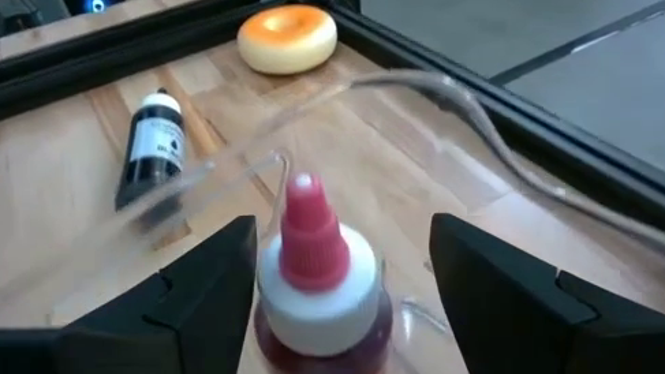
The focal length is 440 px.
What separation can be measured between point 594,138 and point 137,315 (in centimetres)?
26.4

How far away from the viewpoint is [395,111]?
0.31 m

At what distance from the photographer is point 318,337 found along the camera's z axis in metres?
0.10

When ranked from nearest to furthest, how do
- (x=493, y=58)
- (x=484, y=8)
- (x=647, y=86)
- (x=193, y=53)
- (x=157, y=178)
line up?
(x=157, y=178)
(x=193, y=53)
(x=647, y=86)
(x=493, y=58)
(x=484, y=8)

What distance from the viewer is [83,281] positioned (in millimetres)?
223

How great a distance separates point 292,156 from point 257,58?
0.11 m

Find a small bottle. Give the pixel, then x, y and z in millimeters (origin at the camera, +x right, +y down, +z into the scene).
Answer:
[317, 290], at (-3, 22, 95)

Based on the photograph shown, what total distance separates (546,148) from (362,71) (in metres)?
0.15

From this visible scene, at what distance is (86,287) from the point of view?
0.22 metres

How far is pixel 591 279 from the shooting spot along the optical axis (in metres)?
0.21

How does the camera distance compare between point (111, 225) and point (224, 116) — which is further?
point (224, 116)

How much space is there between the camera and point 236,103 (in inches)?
13.03

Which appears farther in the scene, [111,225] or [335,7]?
[335,7]

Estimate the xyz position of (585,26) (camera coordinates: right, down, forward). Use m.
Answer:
(1.243, -0.792, 2.204)

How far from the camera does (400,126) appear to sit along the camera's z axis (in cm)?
29.7

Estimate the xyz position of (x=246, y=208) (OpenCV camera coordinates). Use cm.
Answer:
(-4.9, 1.2, 25.3)

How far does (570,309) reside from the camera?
0.216ft

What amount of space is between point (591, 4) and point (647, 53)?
551mm
